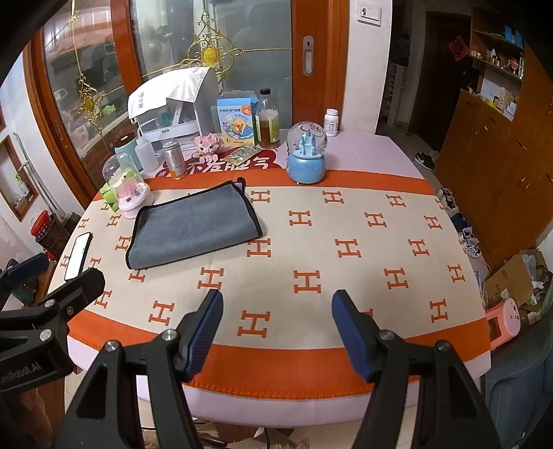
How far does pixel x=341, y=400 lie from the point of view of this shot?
About 235 millimeters
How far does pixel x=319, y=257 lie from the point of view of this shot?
About 394 millimeters
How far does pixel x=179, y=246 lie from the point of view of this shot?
About 388 millimeters
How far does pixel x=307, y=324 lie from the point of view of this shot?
About 317 millimeters
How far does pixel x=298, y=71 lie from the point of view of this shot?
About 588 millimeters
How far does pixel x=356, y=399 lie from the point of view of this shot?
About 233 millimeters
